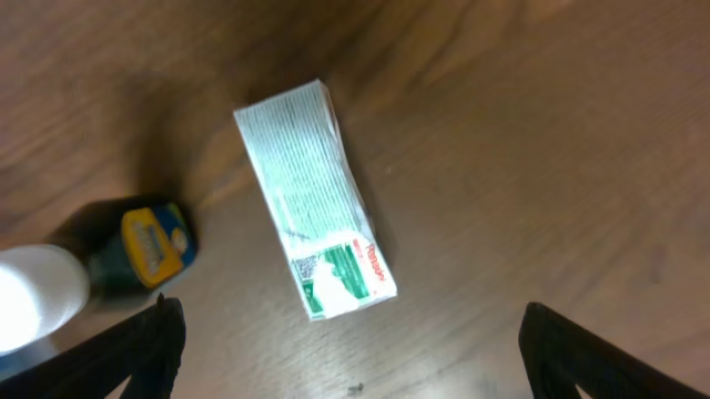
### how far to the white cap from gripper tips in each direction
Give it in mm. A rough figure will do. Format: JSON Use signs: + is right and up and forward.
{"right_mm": -97, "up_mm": 2, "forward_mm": 19}

